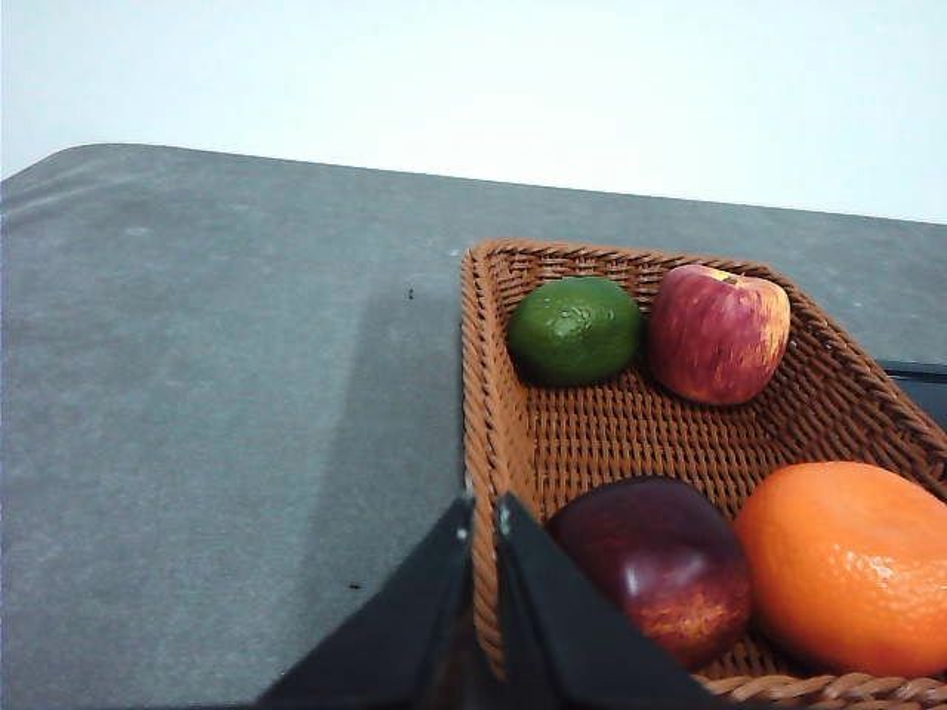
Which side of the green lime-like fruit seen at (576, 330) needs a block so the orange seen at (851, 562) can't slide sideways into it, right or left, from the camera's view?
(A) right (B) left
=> A
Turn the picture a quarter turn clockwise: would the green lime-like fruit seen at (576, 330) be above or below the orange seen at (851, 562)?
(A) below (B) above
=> B
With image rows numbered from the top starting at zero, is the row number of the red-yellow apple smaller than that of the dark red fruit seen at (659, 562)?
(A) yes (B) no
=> A
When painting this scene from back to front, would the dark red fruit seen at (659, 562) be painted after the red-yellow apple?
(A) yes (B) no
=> A
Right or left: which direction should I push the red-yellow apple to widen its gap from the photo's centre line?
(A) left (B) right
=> B
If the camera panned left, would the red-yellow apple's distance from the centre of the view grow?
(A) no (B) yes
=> B
